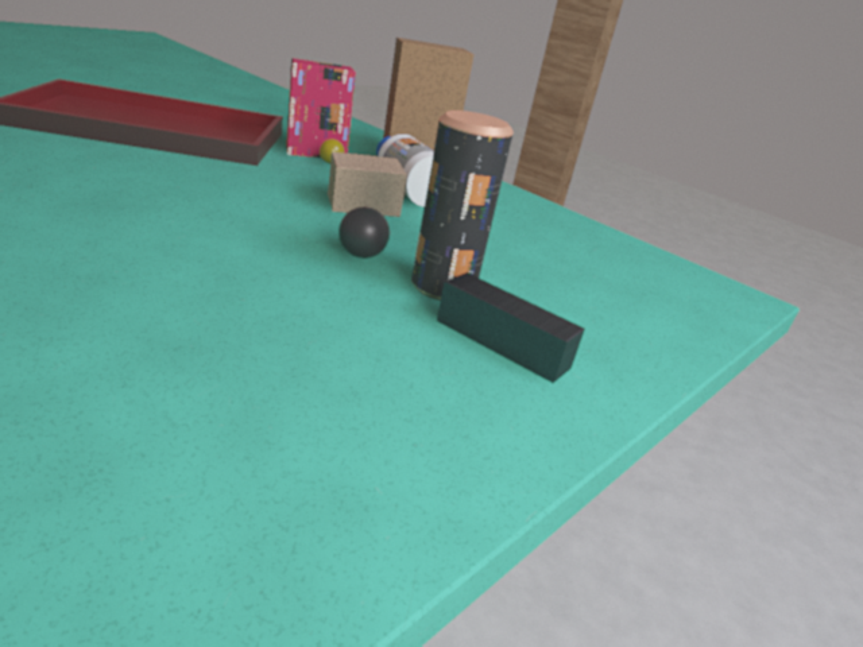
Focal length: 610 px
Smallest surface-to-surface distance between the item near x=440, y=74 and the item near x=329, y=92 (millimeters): 49 mm
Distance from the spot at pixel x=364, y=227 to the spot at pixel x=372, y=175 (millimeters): 119 mm
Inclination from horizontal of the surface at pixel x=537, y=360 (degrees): 90°
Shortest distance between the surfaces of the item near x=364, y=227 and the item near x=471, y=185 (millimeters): 31 mm
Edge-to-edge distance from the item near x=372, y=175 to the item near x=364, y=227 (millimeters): 77 mm
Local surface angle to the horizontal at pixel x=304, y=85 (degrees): 90°
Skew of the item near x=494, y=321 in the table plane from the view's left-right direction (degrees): 38°
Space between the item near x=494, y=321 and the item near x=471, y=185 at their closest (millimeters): 10 mm
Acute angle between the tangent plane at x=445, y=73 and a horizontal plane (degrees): 90°
